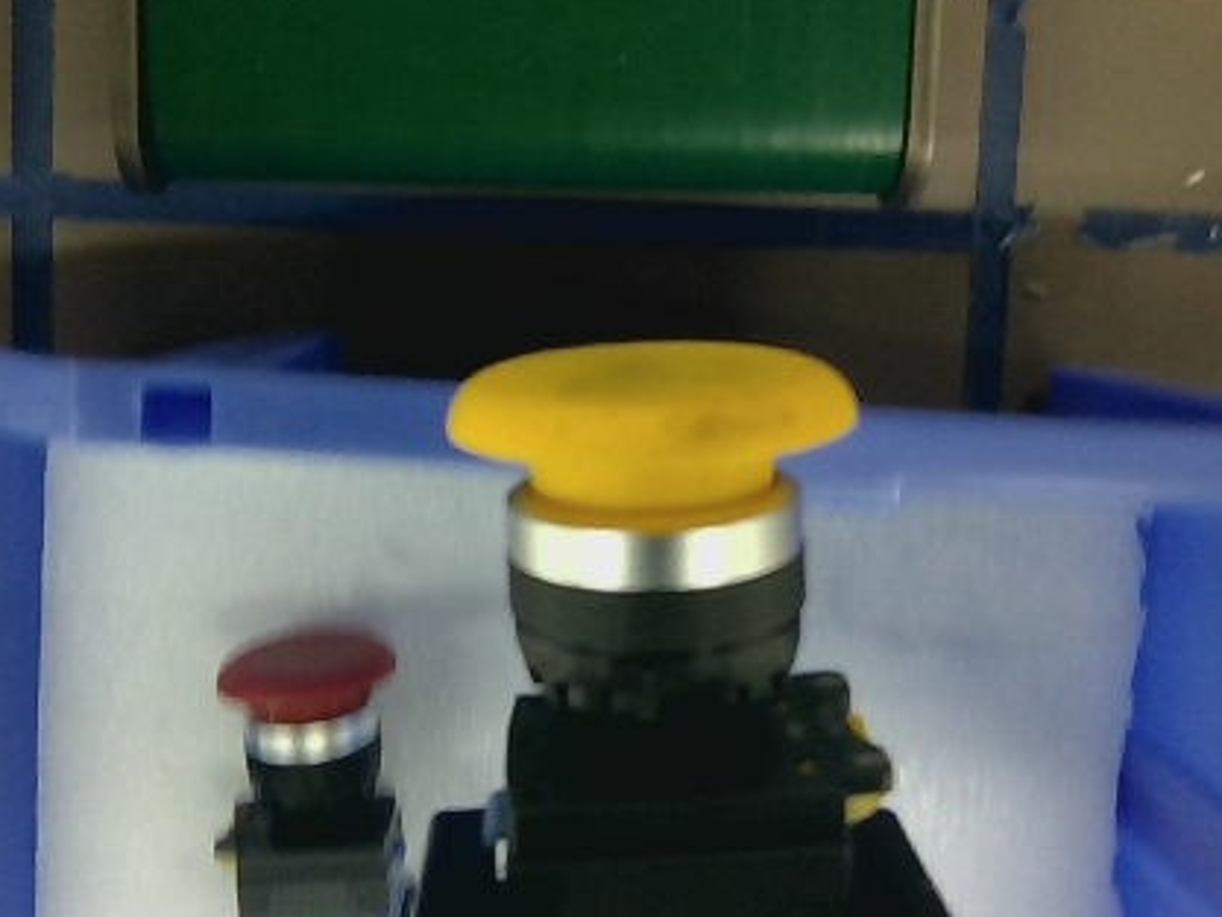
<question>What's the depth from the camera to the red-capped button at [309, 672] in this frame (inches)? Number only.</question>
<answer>11.4</answer>
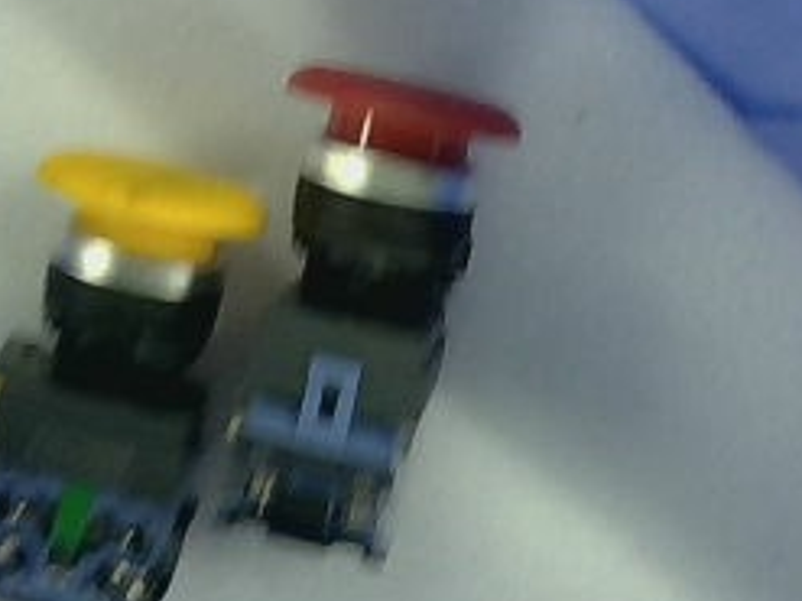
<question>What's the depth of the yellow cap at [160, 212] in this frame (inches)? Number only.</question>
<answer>9.3</answer>
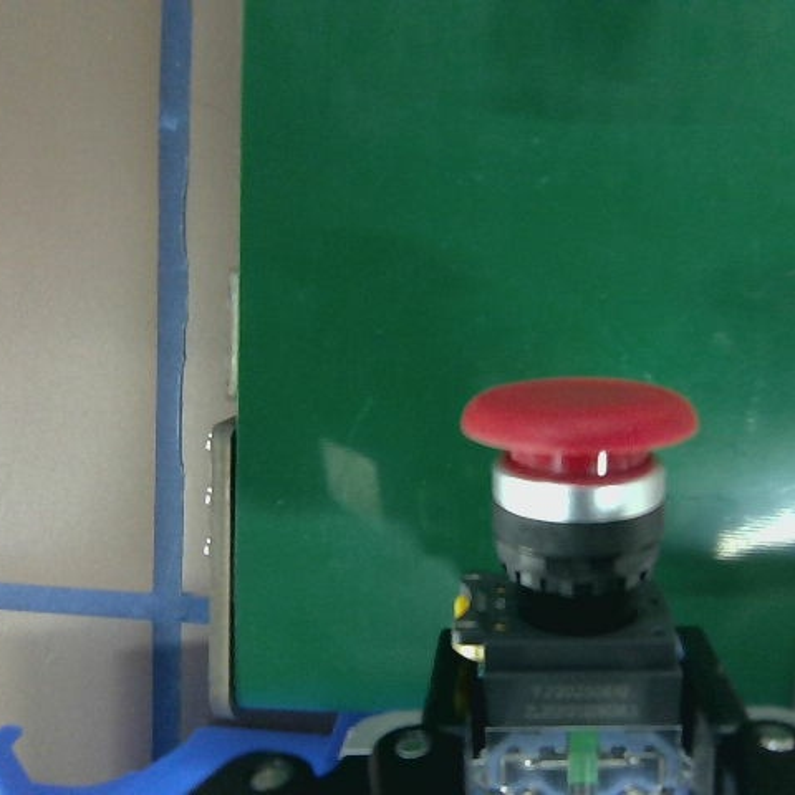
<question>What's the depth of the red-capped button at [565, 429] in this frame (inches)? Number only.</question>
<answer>5.1</answer>
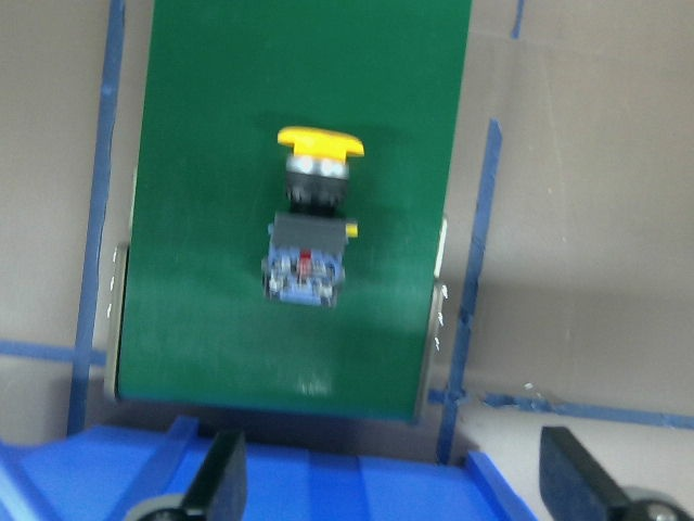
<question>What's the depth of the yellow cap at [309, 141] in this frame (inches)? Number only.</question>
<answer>9.1</answer>
